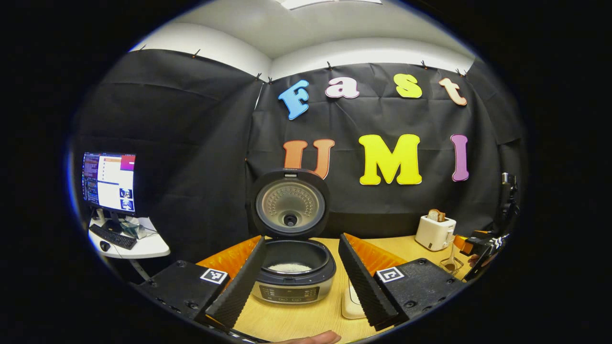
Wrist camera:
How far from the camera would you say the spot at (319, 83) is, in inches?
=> about 35.6in
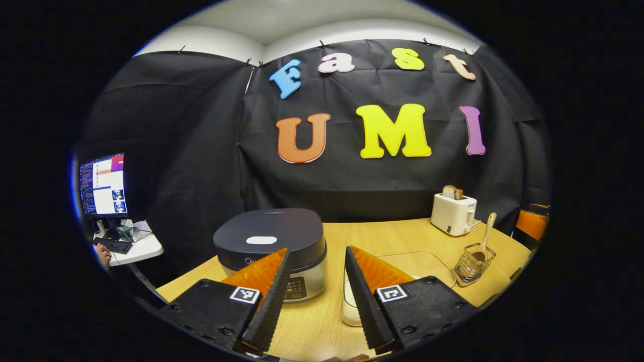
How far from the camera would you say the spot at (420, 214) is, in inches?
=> about 26.6in
